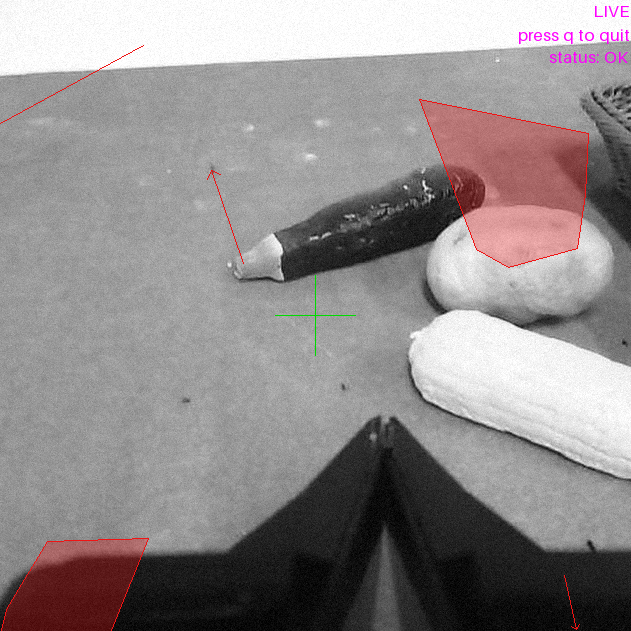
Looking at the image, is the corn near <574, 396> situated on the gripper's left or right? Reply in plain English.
Relative to my fingers, the corn near <574, 396> is on my right.
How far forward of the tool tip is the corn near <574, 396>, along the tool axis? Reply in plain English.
The axial distance from the jaws to the corn near <574, 396> is 9.0 cm.
